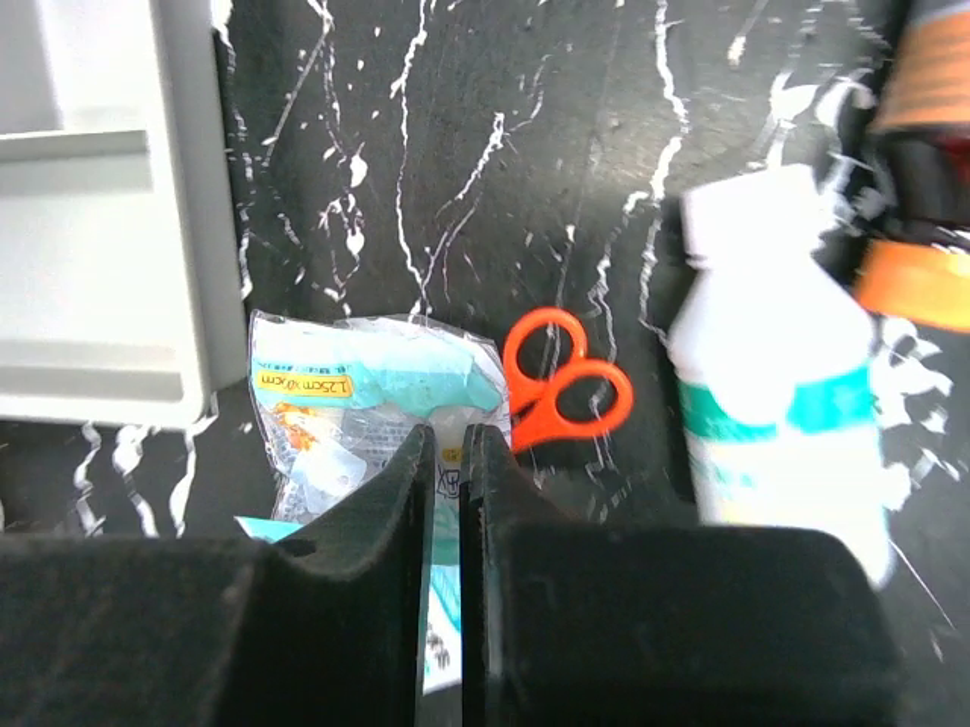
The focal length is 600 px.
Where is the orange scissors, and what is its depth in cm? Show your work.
Position in the image: (540, 424)
Edge pixels: (560, 309), (575, 438)
Size in pixels = sqrt((575 - 560)^2 + (438 - 309)^2) = 130 px
True size: about 4.1 cm
Depth = focal length * true size / size in pixels = 600 * 4.1 / 130 = 18.9 cm
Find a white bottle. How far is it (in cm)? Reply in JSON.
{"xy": [769, 340], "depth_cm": 13.1}
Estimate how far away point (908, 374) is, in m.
0.163
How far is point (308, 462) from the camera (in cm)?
15.3
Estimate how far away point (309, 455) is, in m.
0.152
